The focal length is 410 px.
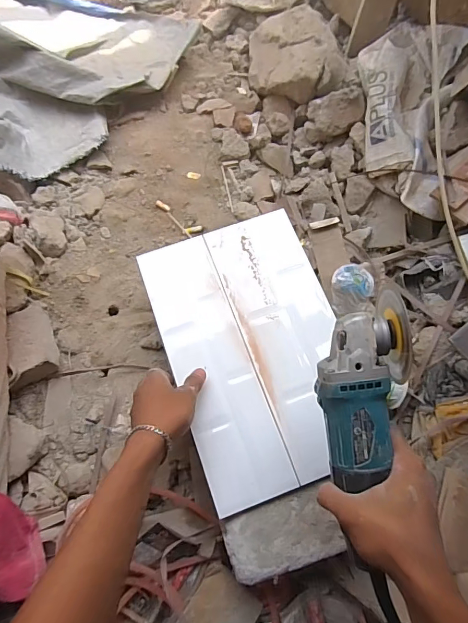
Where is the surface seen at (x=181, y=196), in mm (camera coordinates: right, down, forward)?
(-99, -221, 806)

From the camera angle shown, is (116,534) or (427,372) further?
(427,372)

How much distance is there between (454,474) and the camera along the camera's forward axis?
0.574 meters

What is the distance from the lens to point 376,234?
0.752m

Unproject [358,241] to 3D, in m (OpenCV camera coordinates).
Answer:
(0.226, -0.125, 0.736)

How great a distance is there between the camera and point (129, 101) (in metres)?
0.854

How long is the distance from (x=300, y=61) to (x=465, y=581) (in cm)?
86.1

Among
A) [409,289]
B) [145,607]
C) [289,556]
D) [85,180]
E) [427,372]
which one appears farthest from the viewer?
[85,180]

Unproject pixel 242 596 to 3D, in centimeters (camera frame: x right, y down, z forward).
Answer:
(1.4, 39.0, 55.8)

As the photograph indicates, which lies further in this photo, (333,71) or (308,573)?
(333,71)

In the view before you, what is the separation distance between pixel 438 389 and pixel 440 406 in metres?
0.026

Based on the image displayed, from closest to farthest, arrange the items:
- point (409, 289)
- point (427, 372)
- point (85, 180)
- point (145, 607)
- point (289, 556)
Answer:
point (289, 556) → point (145, 607) → point (427, 372) → point (409, 289) → point (85, 180)

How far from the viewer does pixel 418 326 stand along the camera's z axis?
68.7 centimetres

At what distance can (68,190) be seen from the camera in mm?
788

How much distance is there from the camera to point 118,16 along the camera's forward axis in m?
1.034

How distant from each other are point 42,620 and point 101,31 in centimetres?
116.5

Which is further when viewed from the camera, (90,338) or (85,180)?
(85,180)

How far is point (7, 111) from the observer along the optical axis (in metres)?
0.817

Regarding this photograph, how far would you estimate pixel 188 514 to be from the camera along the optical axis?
0.589 metres

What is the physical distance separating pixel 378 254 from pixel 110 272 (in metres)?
0.484

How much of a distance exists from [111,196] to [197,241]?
0.808 ft

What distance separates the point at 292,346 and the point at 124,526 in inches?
12.34

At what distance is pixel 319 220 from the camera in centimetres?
75.2
